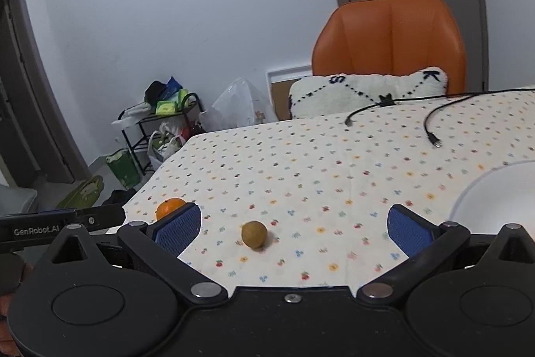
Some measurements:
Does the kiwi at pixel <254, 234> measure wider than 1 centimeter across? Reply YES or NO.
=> YES
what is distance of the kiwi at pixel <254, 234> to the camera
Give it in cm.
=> It's roughly 27.0 centimeters from the lens.
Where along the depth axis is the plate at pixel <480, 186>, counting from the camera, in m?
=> Looks like 0.219 meters.
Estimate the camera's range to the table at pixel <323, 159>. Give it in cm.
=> I'd estimate 39.1 centimeters.
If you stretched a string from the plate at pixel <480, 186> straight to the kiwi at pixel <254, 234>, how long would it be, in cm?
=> Around 21.5 centimeters, point to point.
